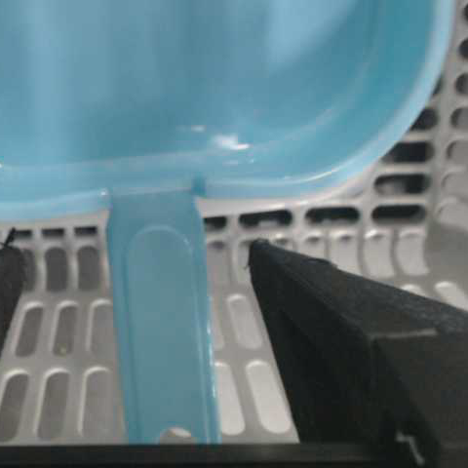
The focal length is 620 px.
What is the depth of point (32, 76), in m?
0.171
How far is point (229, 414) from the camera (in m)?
0.220
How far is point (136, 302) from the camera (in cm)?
16.1
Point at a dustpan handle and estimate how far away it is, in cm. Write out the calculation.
Position in the image: (160, 332)
Opposite edges: (152, 193), (171, 430)
Size in pixels = sqrt((171 - 152)^2 + (430 - 193)^2) = 238 px
Real size: about 6.6 cm
Depth = focal length * real size / size in pixels = 620 * 6.6 / 238 = 17.2 cm
